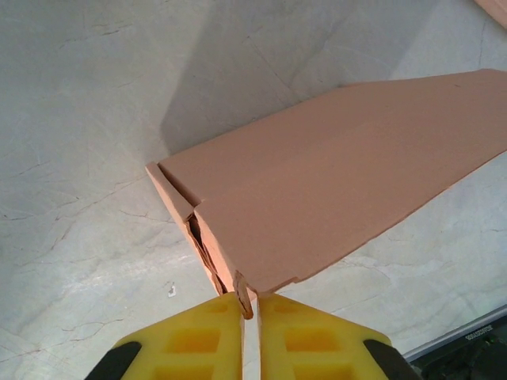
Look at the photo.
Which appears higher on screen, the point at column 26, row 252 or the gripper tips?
the point at column 26, row 252

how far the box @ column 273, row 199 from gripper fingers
3.3 cm

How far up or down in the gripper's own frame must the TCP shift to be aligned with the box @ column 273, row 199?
2.8 cm up

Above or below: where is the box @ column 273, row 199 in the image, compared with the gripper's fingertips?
above

